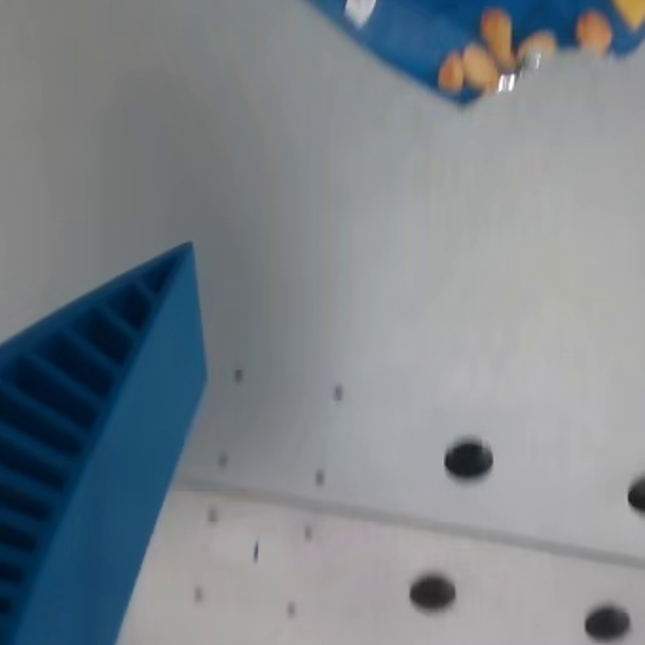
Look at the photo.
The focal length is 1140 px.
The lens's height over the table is 356 millimetres.
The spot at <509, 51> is 32 millimetres above the table.
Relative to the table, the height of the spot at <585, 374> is 0 millimetres.
